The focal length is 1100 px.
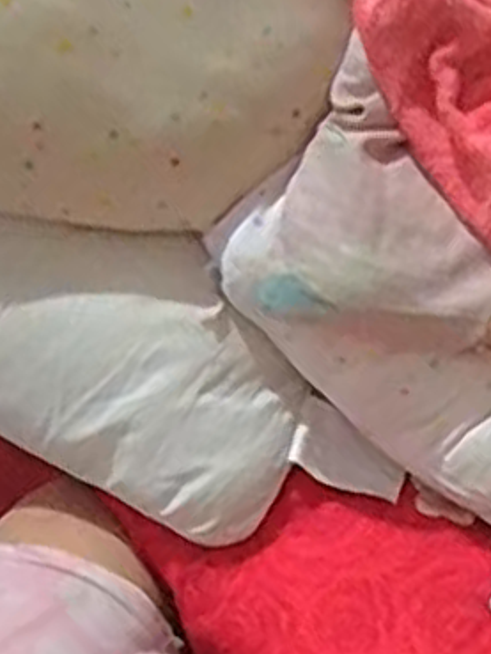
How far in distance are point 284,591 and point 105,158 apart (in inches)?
10.81

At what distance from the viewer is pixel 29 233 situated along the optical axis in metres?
0.67

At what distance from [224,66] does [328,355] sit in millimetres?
175

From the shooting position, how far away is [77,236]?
666mm

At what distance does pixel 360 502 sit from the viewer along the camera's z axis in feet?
2.23

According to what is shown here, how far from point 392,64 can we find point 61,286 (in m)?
0.24

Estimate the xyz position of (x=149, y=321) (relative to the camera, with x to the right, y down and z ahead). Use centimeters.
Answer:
(-5.7, -0.3, 66.8)

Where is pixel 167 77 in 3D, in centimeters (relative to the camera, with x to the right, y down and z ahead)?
(-4.3, -13.9, 62.4)

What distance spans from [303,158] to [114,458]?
8.28 inches

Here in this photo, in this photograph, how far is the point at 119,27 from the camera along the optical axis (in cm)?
61.6

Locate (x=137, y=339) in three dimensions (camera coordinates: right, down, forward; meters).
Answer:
(-0.064, 0.008, 0.667)

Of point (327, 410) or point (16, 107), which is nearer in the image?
point (16, 107)

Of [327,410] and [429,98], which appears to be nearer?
[429,98]

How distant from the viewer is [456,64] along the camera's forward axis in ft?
1.93

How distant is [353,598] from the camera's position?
2.106 feet

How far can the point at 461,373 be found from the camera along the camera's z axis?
62.7cm

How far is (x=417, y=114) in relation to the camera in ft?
1.98

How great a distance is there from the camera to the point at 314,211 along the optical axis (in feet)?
2.05

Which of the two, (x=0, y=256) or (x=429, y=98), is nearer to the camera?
(x=429, y=98)

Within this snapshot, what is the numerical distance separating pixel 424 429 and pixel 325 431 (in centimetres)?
7.0

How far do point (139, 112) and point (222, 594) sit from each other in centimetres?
28.8
